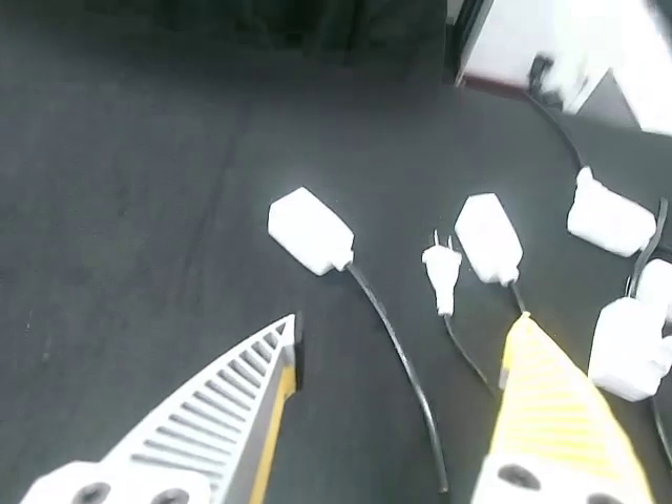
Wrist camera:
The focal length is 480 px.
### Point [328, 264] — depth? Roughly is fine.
28 centimetres

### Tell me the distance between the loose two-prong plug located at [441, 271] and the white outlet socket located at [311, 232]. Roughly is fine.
8 centimetres

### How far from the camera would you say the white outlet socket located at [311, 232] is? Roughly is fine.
28 centimetres

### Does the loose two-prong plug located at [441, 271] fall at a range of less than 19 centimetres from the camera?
No

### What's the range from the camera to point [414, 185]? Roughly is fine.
35 centimetres

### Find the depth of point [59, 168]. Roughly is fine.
30 centimetres

